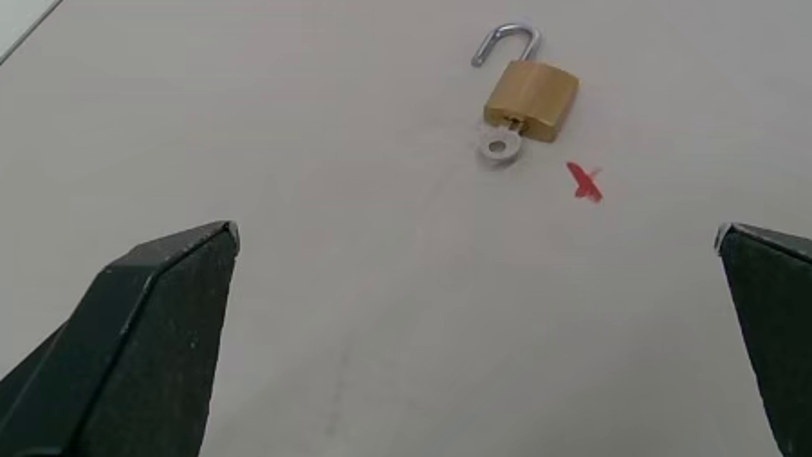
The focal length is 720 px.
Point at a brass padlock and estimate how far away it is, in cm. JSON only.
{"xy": [535, 93], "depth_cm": 22.2}
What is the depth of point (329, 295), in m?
0.194
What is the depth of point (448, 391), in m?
0.173
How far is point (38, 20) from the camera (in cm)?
27.8
